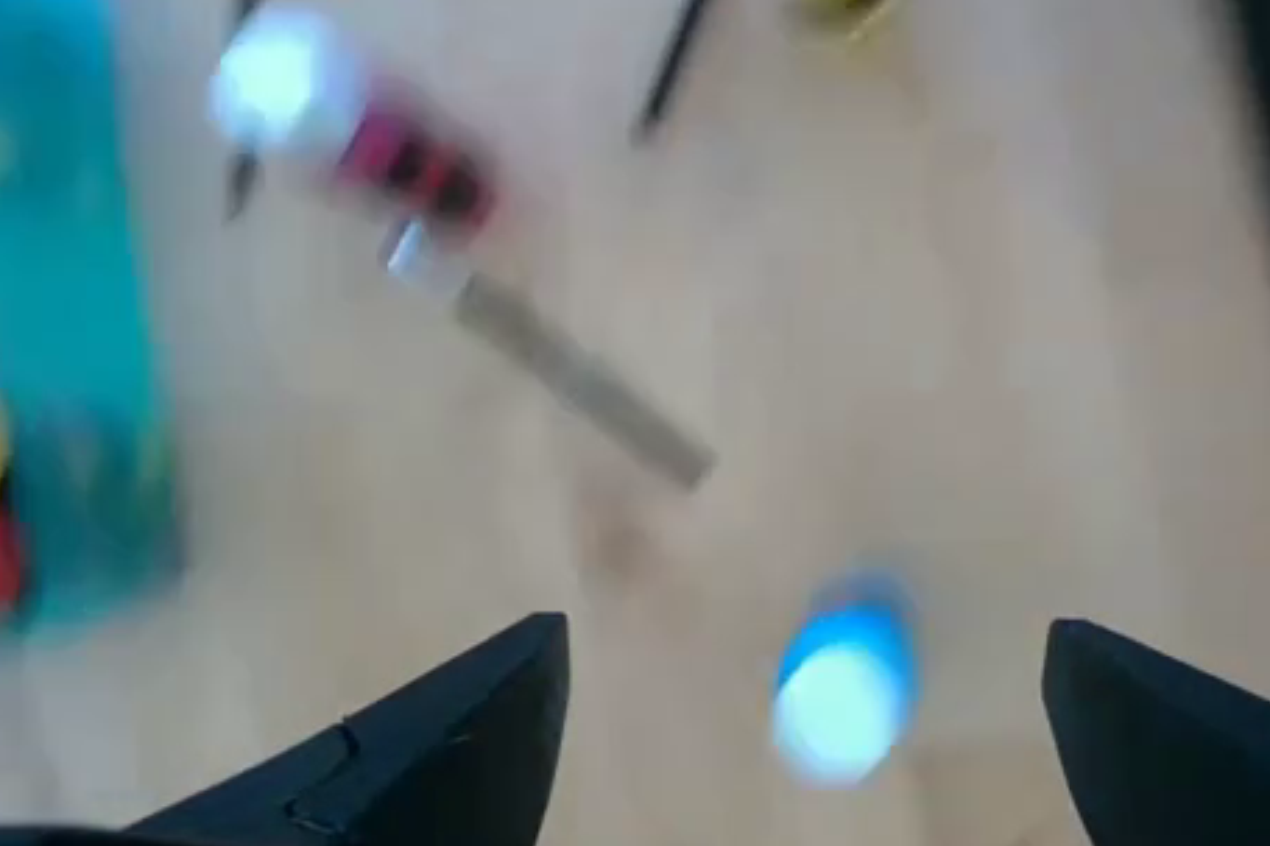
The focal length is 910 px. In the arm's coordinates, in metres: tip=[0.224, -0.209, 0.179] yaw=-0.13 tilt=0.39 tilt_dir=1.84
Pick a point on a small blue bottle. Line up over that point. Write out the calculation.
Small blue bottle: at (838, 679)
Spot straight below the gripper: (845, 559)
Gap right in the picture ≈ 0.001 m
Gap up in the picture ≈ -0.021 m
Picture right, in the arm's axes = (cos(yaw), sin(yaw)) = (cos(-0.13), sin(-0.13)) = (0.992, -0.130)
Picture up, in the arm's axes = (-sin(yaw), cos(yaw)) = (0.130, 0.992)
Move = gap right × picture right + gap up × picture up = 0.001 × (0.992, -0.130) + (-0.021) × (0.130, 0.992) = (-0.002, -0.021) m
New position = tip + move = (0.224, -0.209) + (-0.002, -0.021) = (0.222, -0.230) m
Distance to move = √((-0.002)² + (-0.021)²) = 0.021 m
Lined up before the move (within 0.02 m)? 0.021 ≥ 0.02, so no
